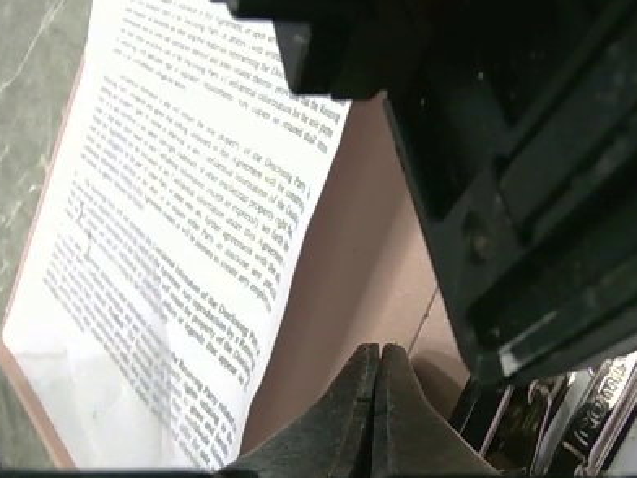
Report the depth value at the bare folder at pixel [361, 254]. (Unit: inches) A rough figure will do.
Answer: 6
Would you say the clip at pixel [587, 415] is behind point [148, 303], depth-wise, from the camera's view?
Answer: nope
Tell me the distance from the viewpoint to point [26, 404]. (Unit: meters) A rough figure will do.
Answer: 0.31
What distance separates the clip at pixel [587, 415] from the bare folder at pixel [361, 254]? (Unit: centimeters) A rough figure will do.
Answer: 7
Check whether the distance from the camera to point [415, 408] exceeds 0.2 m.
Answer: nope
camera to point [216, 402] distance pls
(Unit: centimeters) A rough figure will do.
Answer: 20
